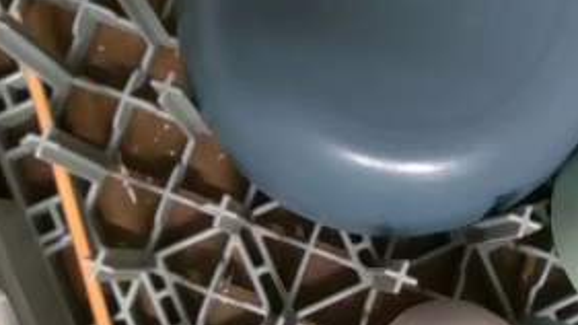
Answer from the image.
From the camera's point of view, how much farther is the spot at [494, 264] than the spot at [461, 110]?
8.3 centimetres

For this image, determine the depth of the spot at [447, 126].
25.2 centimetres

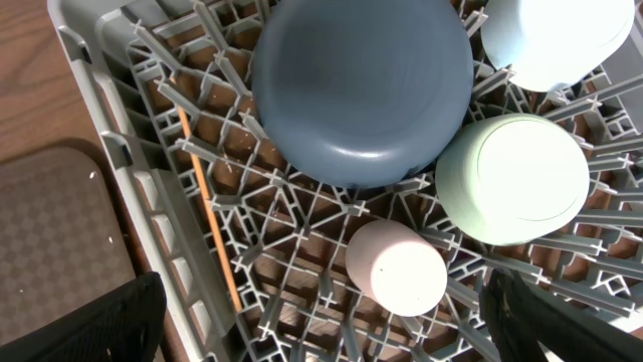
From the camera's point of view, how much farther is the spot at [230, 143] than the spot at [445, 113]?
9.1 centimetres

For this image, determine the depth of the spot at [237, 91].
32.5 centimetres

